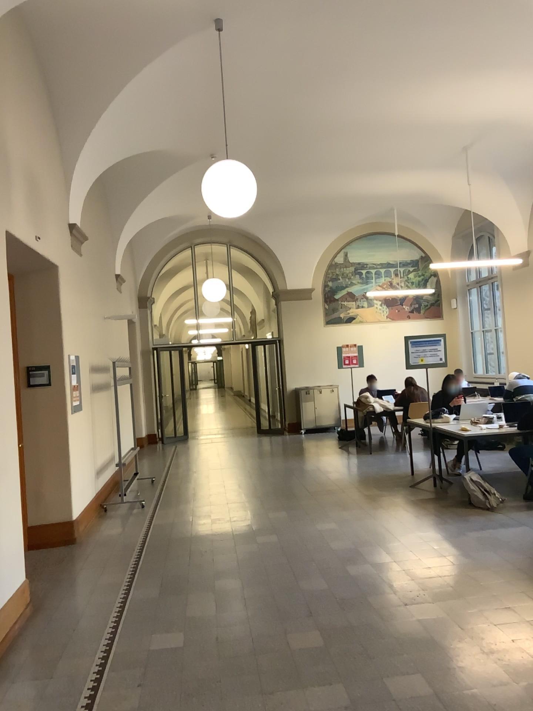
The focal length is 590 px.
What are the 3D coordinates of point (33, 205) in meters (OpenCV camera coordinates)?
(-1.86, -1.14, 4.75)

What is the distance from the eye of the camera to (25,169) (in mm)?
4586

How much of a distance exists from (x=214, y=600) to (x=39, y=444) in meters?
1.99

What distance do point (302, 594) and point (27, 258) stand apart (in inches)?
131

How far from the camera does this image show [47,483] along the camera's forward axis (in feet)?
16.4

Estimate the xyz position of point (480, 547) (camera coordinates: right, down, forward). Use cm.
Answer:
(171, 158, 470)

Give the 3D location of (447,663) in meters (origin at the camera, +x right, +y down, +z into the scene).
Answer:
(0.92, 1.61, 3.01)

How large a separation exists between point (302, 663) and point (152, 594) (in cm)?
143

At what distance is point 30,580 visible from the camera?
14.7 feet

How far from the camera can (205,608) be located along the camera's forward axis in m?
3.86

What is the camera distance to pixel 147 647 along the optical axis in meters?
3.38

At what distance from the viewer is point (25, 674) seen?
10.4ft

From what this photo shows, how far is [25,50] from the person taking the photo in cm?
489

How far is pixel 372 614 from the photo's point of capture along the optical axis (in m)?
3.61

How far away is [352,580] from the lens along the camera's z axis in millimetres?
4164
